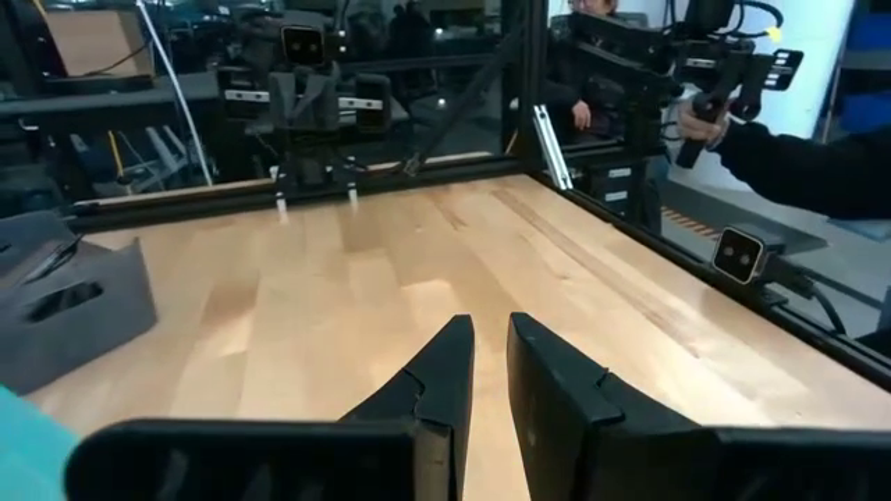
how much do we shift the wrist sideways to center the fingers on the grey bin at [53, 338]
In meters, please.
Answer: Left 0.316 meters.
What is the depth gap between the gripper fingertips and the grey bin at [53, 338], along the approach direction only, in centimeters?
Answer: 20.3 centimeters.
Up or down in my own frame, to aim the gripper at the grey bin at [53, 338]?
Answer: Down.
